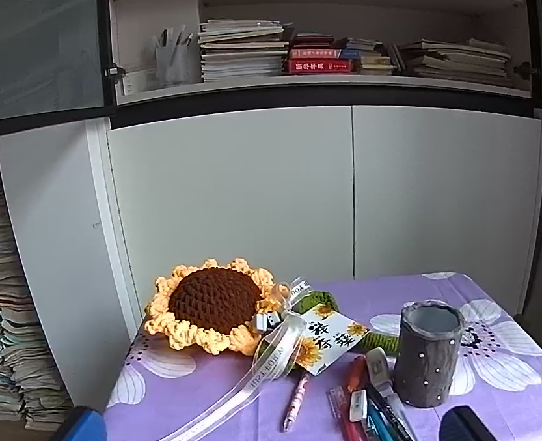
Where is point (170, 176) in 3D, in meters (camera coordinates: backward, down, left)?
(-0.822, -0.096, 0.209)

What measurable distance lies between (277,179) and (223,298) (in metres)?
0.38

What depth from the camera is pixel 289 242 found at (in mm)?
880

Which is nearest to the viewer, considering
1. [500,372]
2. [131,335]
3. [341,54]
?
[500,372]

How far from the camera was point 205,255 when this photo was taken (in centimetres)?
87.7

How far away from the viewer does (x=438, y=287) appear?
643 millimetres

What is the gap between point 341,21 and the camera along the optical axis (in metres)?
1.04

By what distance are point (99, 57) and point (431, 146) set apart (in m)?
0.73

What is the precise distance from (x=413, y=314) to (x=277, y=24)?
2.311 ft

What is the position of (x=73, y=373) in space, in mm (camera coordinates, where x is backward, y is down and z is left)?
(-873, 367, 509)

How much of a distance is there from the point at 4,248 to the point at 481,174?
1.17 m

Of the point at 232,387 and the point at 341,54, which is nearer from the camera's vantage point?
the point at 232,387

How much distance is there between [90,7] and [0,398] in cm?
115.1

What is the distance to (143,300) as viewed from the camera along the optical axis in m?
0.90

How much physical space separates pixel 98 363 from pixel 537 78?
1305 mm

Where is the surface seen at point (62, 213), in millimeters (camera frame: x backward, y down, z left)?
(-761, -29, 435)

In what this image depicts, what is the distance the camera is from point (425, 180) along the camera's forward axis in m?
0.86

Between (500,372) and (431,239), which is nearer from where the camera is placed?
(500,372)

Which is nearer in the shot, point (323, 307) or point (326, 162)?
point (323, 307)

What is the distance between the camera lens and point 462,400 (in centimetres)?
37.8

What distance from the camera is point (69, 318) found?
32.64 inches

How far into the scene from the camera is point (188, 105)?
2.634ft

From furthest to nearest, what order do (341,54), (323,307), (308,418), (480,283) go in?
(480,283) > (341,54) > (323,307) > (308,418)
